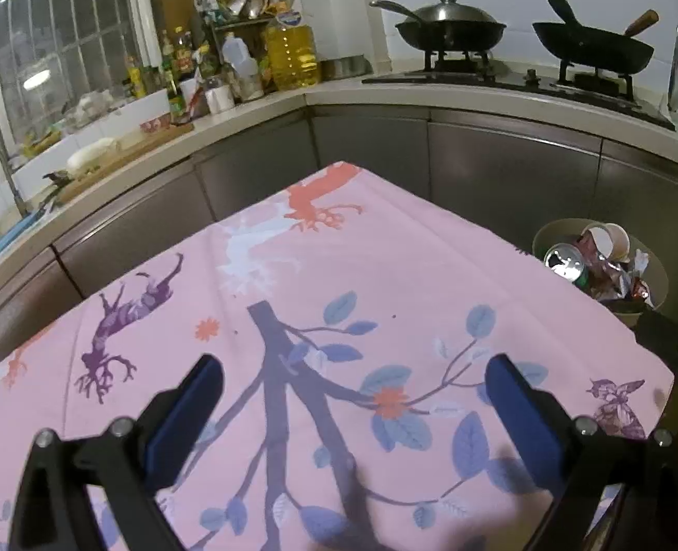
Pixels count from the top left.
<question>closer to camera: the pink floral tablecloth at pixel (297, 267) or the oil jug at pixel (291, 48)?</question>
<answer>the pink floral tablecloth</answer>
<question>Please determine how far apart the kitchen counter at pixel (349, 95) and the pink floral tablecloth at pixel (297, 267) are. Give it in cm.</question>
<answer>~57.1 centimeters</answer>
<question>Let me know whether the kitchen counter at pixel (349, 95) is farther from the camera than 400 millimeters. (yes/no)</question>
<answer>yes</answer>
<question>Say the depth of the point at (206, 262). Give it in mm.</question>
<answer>~409 millimeters</answer>
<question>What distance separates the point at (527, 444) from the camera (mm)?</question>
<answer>~70 millimeters</answer>
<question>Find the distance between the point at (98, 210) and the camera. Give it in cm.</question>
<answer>~52.5 centimeters</answer>
